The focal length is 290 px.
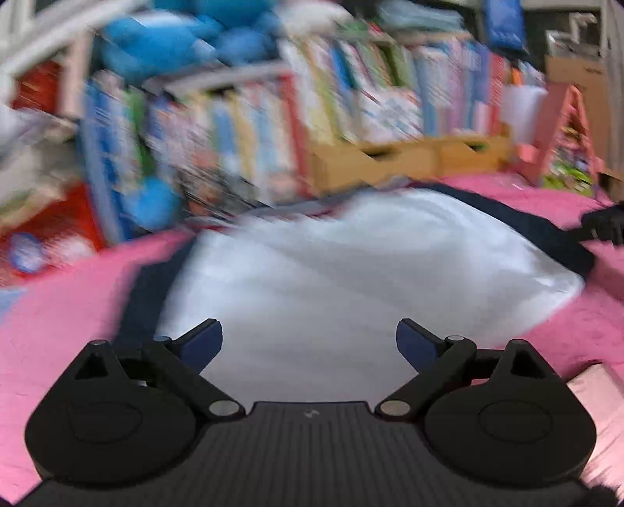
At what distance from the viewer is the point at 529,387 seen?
0.06 metres

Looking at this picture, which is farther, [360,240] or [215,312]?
[360,240]

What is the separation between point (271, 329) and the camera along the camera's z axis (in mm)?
193

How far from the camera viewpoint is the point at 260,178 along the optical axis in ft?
1.55

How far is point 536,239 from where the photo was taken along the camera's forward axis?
24.9cm

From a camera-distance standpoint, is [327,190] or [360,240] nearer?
[360,240]

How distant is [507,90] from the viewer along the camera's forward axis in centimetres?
48.1

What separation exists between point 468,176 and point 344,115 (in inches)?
10.78

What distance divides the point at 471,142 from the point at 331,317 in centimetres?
51.3

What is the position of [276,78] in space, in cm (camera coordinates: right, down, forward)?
(-5.5, -27.6, 40.3)

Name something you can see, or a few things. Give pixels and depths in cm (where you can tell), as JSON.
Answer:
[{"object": "blue plush toy", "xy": [156, 43], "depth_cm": 30.9}, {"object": "pink blanket", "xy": [58, 332]}, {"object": "white garment", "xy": [351, 273], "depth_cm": 23.4}]

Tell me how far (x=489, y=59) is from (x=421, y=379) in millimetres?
721

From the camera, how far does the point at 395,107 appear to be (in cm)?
44.4

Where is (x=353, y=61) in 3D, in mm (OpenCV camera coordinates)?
(77, -354, 453)

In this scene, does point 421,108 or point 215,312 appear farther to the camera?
point 421,108

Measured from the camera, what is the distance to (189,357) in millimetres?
102

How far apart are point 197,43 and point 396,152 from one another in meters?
0.39

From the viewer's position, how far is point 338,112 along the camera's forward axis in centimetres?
48.8
